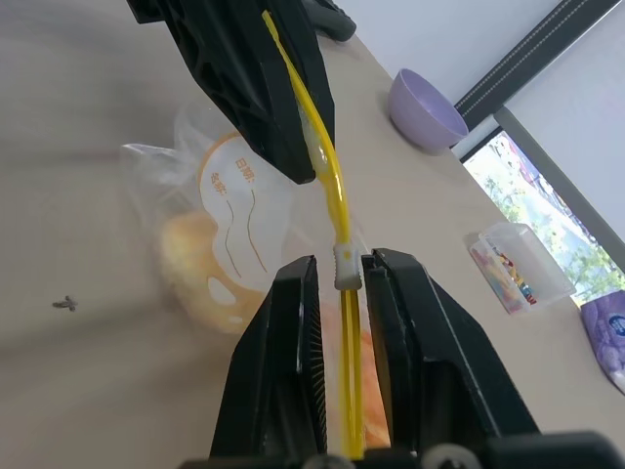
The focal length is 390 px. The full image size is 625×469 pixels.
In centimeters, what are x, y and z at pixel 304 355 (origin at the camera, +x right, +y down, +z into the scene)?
(-0.1, 2.0, 6.6)

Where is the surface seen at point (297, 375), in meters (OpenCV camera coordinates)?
(-0.002, 0.023, 0.063)

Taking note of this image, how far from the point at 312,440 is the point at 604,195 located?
849 millimetres

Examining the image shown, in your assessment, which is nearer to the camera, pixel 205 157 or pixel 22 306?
pixel 22 306

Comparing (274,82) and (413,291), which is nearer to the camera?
(413,291)

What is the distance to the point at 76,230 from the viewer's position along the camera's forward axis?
0.541ft

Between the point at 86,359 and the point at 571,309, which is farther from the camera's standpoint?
the point at 571,309

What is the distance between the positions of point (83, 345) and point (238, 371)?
10.4 cm

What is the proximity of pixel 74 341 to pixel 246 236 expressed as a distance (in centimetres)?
8.5

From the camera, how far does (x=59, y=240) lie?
0.520ft

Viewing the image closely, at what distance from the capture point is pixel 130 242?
0.173m

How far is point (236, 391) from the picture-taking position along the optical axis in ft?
0.205

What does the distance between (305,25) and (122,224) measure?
0.387 feet

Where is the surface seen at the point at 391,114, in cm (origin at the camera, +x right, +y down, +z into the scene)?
(11.1, -16.2, 51.9)

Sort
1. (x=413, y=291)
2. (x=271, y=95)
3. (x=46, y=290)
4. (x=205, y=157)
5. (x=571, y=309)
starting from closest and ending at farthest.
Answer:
(x=413, y=291) → (x=271, y=95) → (x=46, y=290) → (x=205, y=157) → (x=571, y=309)

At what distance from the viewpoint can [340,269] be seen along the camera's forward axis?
95mm

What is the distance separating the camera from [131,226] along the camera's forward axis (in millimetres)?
178

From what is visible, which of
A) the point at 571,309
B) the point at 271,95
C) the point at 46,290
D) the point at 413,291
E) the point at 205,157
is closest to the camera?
the point at 413,291

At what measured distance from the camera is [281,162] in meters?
0.114

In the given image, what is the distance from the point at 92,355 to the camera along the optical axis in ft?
0.458

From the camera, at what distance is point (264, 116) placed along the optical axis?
10.7 centimetres

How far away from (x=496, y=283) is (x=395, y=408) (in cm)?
39.2

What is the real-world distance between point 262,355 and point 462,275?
0.360m
